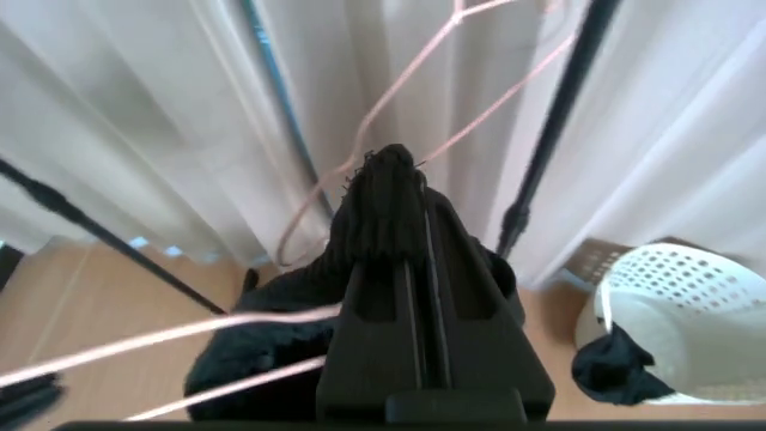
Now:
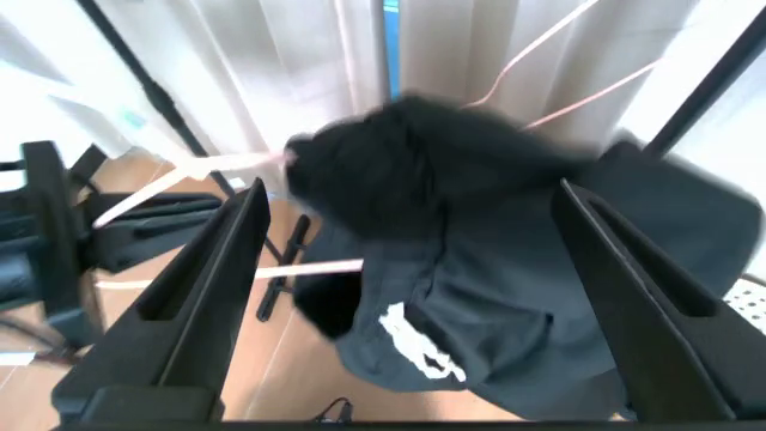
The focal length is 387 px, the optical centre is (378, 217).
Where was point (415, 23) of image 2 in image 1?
[300, 72]
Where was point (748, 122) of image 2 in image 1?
[625, 108]
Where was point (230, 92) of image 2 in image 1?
[139, 166]
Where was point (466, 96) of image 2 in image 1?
[372, 128]
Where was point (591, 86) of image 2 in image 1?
[483, 100]
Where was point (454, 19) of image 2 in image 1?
[337, 62]
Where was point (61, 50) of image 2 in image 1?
out of view
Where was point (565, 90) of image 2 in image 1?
[462, 107]
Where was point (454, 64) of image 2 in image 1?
[351, 101]
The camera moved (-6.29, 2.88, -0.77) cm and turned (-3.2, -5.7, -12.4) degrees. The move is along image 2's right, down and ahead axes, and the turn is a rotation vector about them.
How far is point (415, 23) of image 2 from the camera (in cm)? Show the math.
Same point in image 1: (300, 72)
Lens distortion: small
Without the rotation = (300, 72) rotated by (3.2, 5.7, 12.4) degrees = (373, 39)
Shift in x = 373 − 415 = -42 px
Pixels from centre = 373 − 378 = -5 px
Depth = (focal length × move right − pixels from centre × move ahead) / shift = (387 × (-6.29) − (-5) × (-0.77)) / (-42) = (-2434.23 − 3.85) / (-42) = -2438.08 / (-42) = 58.0 cm
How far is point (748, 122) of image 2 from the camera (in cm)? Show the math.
Same point in image 1: (625, 108)
Lens distortion: too large to triangulate
Estimated depth ≈ 54.1 cm
